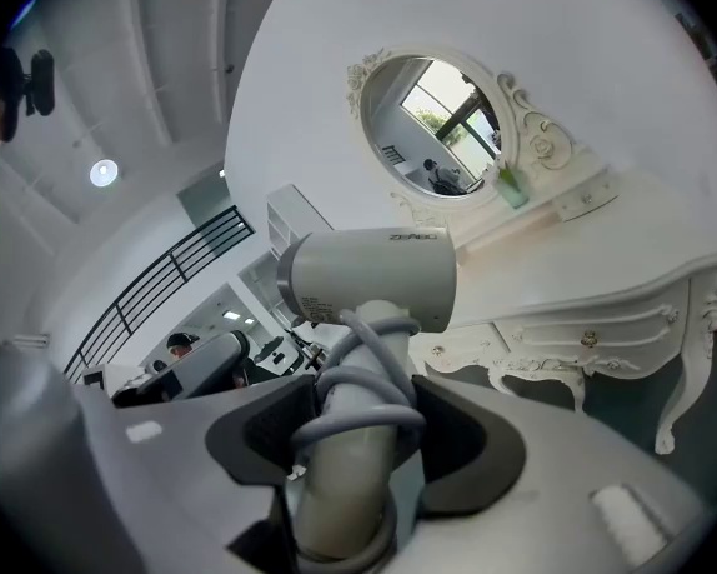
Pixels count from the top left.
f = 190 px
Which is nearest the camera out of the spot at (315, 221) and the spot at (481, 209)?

I'd say the spot at (481, 209).

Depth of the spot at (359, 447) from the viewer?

Maybe 67 mm.

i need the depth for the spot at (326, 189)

Close to 1054 mm.

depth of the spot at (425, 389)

It's roughly 85 mm from the lens.

